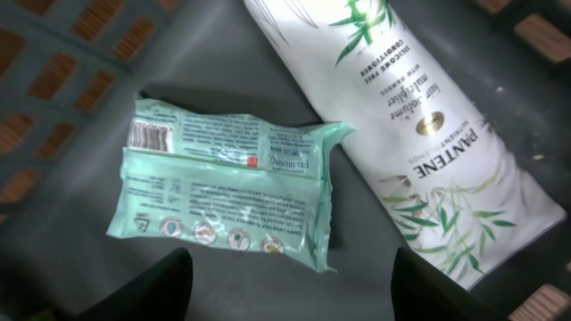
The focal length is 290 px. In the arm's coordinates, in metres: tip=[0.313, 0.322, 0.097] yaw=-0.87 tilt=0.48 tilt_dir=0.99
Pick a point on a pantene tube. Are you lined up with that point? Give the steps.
Pantene tube: at (468, 205)
Going straight down, the gripper lands at: (297, 231)
Gap right in the picture ≈ 0.075 m
Gap up in the picture ≈ 0.015 m
Picture right, in the arm's axes = (cos(yaw), sin(yaw)) = (cos(-0.87), sin(-0.87)) = (0.645, -0.764)
Picture up, in the arm's axes = (-sin(yaw), cos(yaw)) = (0.764, 0.645)
Move = gap right · picture right + gap up · picture up = 0.075 · (0.645, -0.764) + 0.015 · (0.764, 0.645) = (0.060, -0.048) m
Target = tip + move = (0.313, 0.322) + (0.060, -0.048) = (0.373, 0.274) m
Length of the move = √(0.060² + (-0.048)²) = 0.077 m
Lined up (within 0.02 m)? 0.077 ≥ 0.02, so no
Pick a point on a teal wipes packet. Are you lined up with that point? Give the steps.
Teal wipes packet: at (227, 190)
Going straight down, the gripper lands at: (297, 231)
Gap right in the picture ≈ -0.037 m
Gap up in the picture ≈ 0.018 m
Picture right, in the arm's axes = (cos(yaw), sin(yaw)) = (cos(-0.87), sin(-0.87)) = (0.645, -0.764)
Picture up, in the arm's axes = (-sin(yaw), cos(yaw)) = (0.764, 0.645)
Move = gap right · picture right + gap up · picture up = -0.037 · (0.645, -0.764) + 0.018 · (0.764, 0.645) = (-0.010, 0.040) m
Target = tip + move = (0.313, 0.322) + (-0.010, 0.040) = (0.303, 0.362) m
Length of the move = √((-0.010)² + 0.040²) = 0.041 m
Lined up (within 0.02 m)? 0.041 ≥ 0.02, so no
